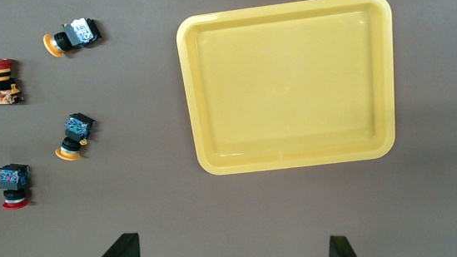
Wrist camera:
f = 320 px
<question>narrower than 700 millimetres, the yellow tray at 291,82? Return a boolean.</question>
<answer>True</answer>
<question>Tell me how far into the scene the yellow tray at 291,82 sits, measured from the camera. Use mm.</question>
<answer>Roughly 540 millimetres.</answer>
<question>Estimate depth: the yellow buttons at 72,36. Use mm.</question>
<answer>Roughly 508 millimetres.</answer>
